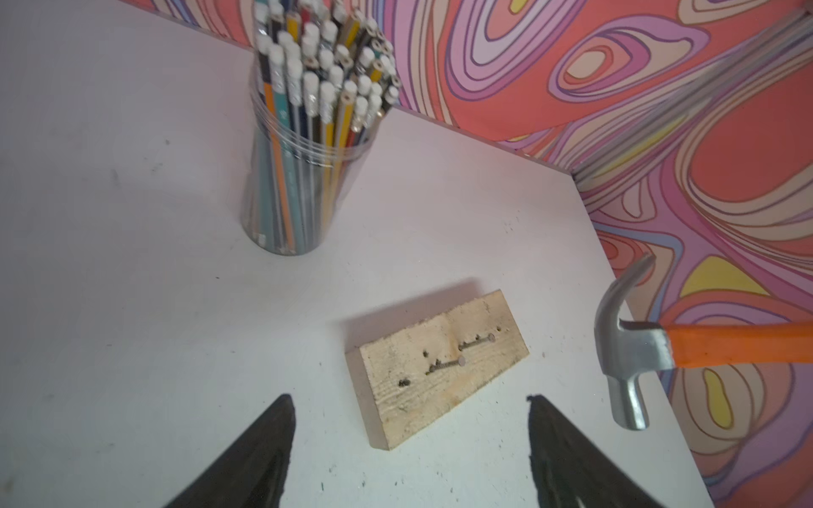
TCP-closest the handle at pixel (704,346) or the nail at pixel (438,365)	The nail.
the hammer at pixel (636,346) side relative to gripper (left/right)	Right.
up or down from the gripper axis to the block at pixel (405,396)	Down.
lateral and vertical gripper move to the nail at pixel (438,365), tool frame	3 cm right, 12 cm down.
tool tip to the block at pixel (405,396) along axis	10 cm.
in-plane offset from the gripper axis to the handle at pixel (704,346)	19 cm right, 4 cm down.
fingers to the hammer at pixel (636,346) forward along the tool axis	8 cm.
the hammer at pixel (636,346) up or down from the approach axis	Down.
